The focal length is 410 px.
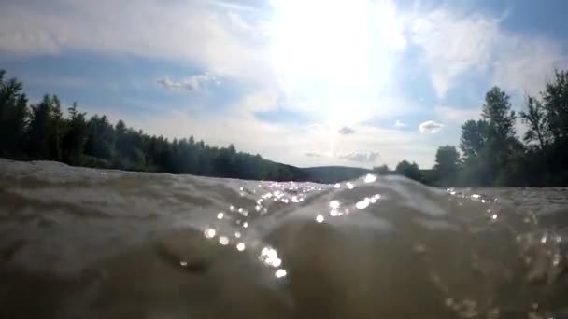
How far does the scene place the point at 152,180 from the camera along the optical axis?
2.57m

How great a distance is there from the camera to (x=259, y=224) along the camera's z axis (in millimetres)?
1866

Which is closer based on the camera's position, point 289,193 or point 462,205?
point 462,205

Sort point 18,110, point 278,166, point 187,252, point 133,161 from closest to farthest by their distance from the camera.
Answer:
point 187,252 < point 18,110 < point 133,161 < point 278,166

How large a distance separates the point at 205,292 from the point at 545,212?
182 centimetres

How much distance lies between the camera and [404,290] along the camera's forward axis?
140 centimetres

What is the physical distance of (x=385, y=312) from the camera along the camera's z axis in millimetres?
1317

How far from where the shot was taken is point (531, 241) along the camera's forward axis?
1.77 metres

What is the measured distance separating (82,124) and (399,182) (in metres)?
44.4

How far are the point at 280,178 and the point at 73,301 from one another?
150 feet

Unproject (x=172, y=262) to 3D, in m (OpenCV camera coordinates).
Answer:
(-0.39, 0.36, 1.44)

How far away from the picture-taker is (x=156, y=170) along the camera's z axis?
50.8m

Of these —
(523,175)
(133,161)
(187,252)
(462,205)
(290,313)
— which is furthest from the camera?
(133,161)

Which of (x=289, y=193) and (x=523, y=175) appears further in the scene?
(x=523, y=175)

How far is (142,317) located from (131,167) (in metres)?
44.9

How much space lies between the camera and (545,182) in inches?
875

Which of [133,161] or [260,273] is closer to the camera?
[260,273]

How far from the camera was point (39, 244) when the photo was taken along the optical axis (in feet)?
4.90

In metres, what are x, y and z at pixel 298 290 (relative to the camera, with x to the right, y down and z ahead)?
(0.05, 0.43, 1.36)

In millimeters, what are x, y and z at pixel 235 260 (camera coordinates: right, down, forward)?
(-174, 367, 1481)

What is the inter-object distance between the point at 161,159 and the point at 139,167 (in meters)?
11.4

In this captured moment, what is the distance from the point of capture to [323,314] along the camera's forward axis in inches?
50.4

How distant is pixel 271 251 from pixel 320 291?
0.28 m
